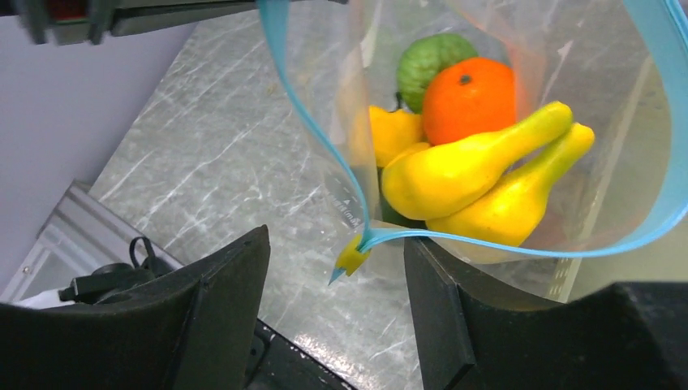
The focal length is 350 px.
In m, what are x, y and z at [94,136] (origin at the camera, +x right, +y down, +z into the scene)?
(-0.375, -0.084, 0.511)

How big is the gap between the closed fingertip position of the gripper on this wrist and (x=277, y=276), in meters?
0.270

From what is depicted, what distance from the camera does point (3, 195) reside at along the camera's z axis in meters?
0.453

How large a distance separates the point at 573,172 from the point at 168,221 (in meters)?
0.475

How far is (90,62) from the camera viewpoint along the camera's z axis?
46.3cm

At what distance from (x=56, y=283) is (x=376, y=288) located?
0.445m

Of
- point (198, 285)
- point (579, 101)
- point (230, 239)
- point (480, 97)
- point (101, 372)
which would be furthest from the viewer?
point (230, 239)

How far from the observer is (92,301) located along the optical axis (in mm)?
282

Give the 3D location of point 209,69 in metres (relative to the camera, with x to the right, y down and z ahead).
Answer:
(-0.206, -0.181, 0.512)

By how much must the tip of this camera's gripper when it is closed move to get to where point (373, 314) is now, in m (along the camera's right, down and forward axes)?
(0.030, 0.105, 0.209)

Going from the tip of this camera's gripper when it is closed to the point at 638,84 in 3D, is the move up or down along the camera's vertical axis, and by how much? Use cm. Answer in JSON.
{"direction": "up", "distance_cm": 10.5}

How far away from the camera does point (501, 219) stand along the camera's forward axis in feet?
0.460

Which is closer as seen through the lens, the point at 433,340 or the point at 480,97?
the point at 433,340

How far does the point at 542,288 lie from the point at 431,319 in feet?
0.927

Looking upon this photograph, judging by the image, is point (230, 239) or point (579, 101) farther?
point (230, 239)

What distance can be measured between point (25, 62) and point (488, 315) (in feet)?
1.833

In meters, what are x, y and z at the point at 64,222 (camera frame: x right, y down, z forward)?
(-0.413, 0.042, 0.503)

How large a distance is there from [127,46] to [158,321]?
56.3cm

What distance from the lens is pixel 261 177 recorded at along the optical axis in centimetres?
43.8

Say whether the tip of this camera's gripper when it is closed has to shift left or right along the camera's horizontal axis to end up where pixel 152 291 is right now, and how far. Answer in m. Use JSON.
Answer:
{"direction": "left", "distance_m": 0.041}

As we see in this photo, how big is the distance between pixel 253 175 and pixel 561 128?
1.213ft

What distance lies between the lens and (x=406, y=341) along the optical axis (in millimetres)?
343

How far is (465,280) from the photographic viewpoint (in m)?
0.088

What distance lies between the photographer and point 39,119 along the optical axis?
1.459ft

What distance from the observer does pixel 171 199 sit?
0.466 m

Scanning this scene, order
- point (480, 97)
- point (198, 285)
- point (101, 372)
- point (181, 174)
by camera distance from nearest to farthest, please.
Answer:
point (101, 372) → point (198, 285) → point (480, 97) → point (181, 174)

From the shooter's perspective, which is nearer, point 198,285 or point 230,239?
point 198,285
